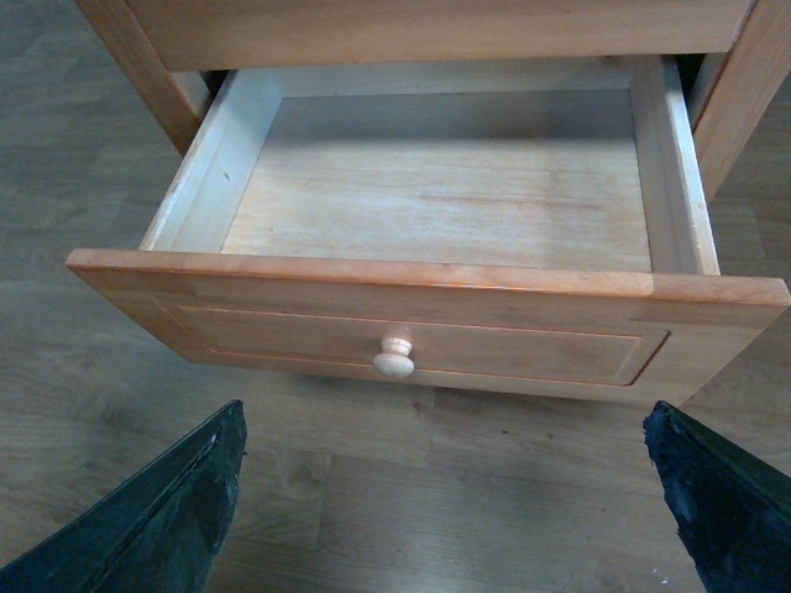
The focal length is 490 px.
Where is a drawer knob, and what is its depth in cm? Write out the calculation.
Location: (393, 363)
Edges: (393, 337), (393, 377)
Span in the image = 377 - 337 = 40 px
Real span ~ 2.3 cm
Distance from the camera = focal length * real span / span in the image = 490 * 2.3 / 40 = 28.2 cm
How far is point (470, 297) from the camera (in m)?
0.238
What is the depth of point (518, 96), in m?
0.440
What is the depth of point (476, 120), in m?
0.433
